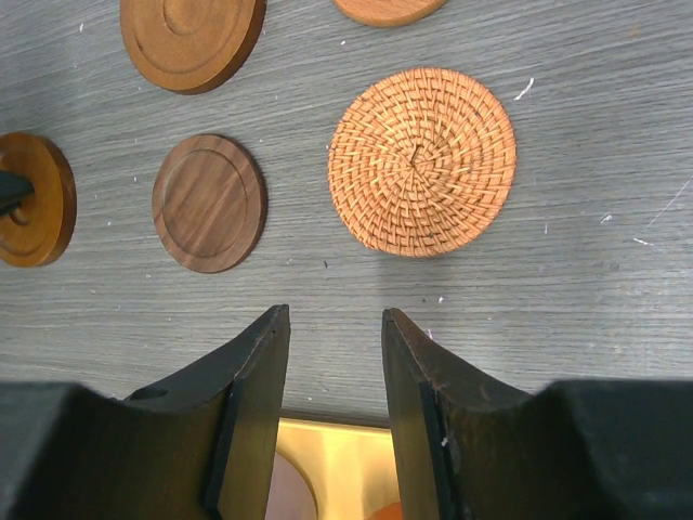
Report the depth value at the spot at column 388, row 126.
0.225 m
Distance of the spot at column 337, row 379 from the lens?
0.255 m
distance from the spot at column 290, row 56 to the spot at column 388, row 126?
0.078 m
